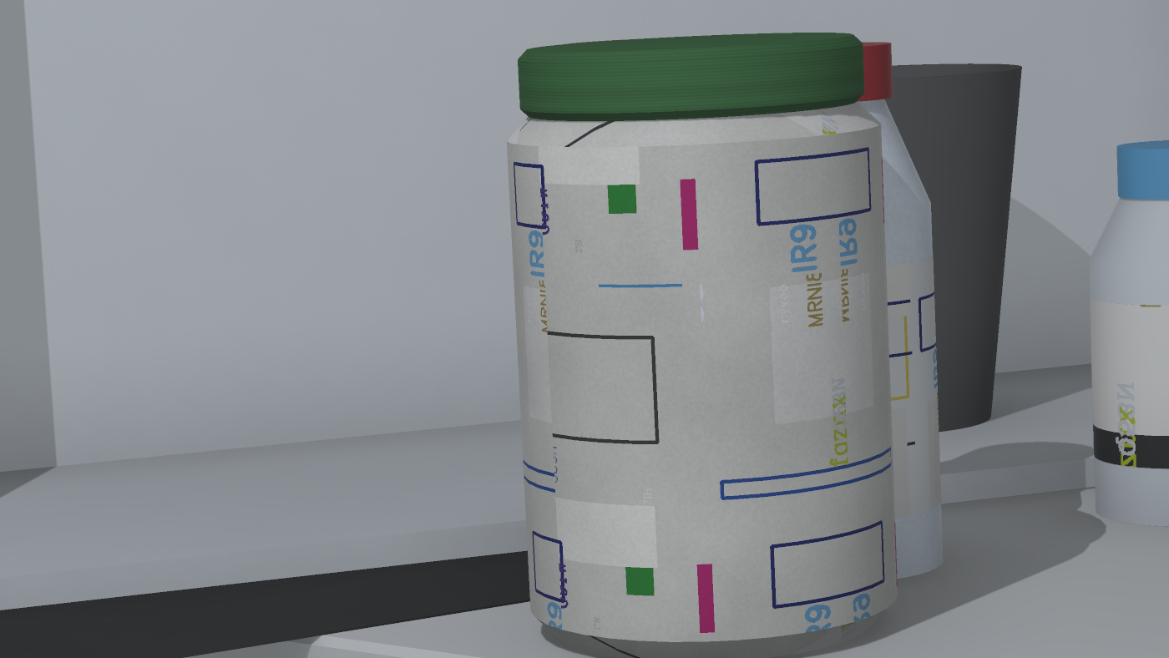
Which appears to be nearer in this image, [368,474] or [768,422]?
[768,422]

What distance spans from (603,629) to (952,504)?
0.191 m

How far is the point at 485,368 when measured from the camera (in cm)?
95.8

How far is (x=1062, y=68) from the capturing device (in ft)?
3.311

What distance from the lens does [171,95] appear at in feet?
3.010

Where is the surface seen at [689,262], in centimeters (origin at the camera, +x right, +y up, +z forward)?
(2.2, 1.4, 65.4)

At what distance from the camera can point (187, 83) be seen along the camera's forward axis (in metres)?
0.919

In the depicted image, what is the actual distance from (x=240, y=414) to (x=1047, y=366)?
0.271 metres

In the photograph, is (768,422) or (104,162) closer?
(768,422)

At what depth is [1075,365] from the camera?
1.022 meters

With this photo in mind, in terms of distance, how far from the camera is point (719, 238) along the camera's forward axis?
65.3 centimetres

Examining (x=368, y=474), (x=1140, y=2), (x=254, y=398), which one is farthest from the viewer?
(x=1140, y=2)

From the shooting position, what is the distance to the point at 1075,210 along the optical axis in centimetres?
101.6

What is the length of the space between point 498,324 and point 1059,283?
0.193m

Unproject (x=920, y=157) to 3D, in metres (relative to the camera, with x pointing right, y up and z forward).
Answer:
(0.096, 0.049, 0.882)

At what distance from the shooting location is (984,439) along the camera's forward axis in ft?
2.909

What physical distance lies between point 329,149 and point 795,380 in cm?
30.6

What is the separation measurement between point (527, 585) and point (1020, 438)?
192 mm

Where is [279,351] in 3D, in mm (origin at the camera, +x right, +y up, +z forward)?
(-93, -7, 936)

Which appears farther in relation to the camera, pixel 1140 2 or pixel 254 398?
pixel 1140 2

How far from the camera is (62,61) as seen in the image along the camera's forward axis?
906mm

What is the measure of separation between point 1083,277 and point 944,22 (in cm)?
9.8

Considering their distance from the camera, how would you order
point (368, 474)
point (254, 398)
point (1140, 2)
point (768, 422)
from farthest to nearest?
point (1140, 2) > point (254, 398) > point (368, 474) > point (768, 422)
